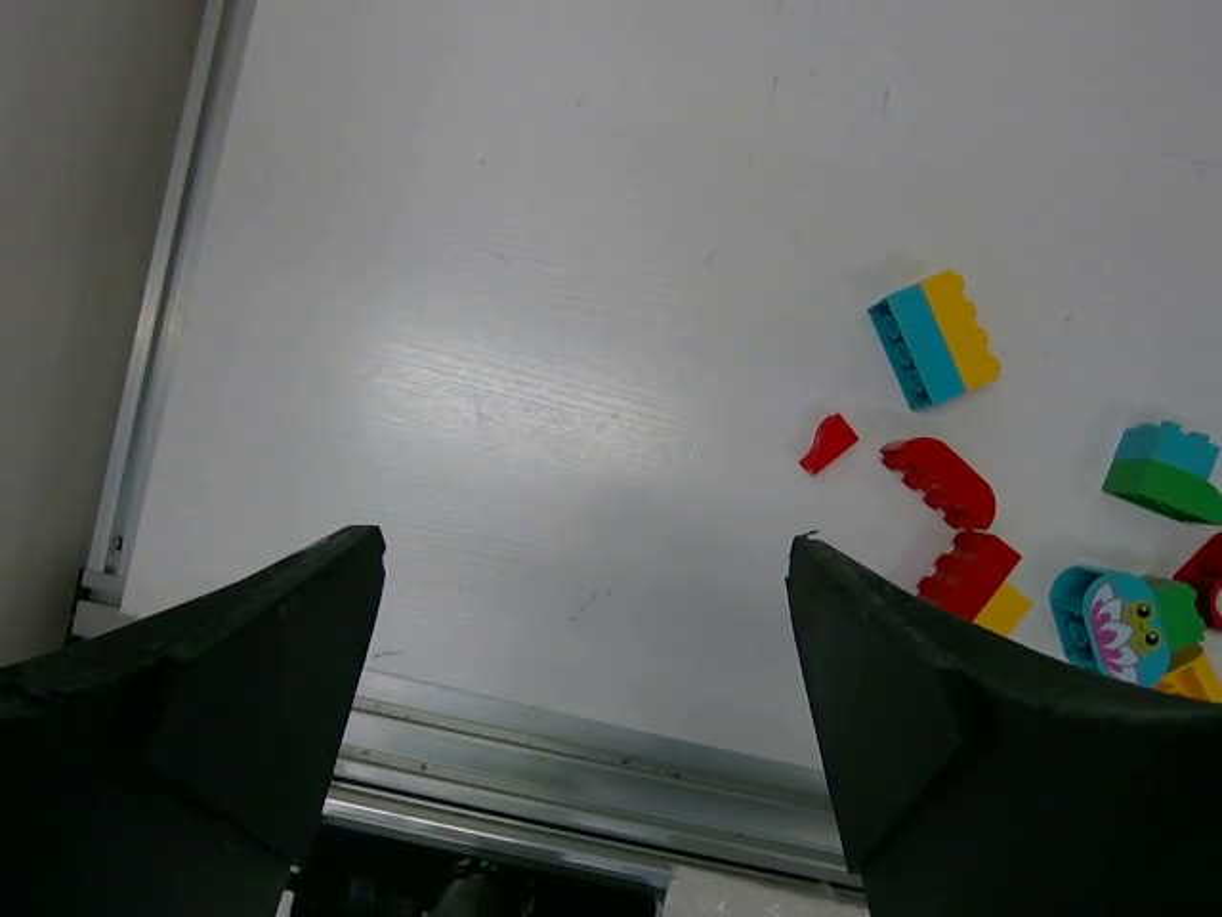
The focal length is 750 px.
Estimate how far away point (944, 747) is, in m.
0.079
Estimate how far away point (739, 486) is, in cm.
42.4
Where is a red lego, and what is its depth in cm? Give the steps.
Location: (927, 463)
Edges: (901, 441), (990, 523)
Size in pixels = sqrt((990 - 901)^2 + (523 - 441)^2) = 121 px
Actual size ≈ 6.3 cm
Depth = focal length * actual size / size in pixels = 750 * 6.3 / 121 = 39.0 cm
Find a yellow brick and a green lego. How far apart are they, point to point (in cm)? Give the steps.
Yellow brick: pixel (951, 306), depth ≈ 39.2 cm
Green lego: pixel (1159, 488), depth ≈ 38.9 cm
Difference across the image ≈ 14.5 cm
Depth difference = 39.2 - 38.9 = 0.3 cm
Distance = sqrt(difference across the image^2 + depth difference^2) = sqrt(14.5^2 + 0.3^2) = 14.5 cm
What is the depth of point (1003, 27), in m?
0.424
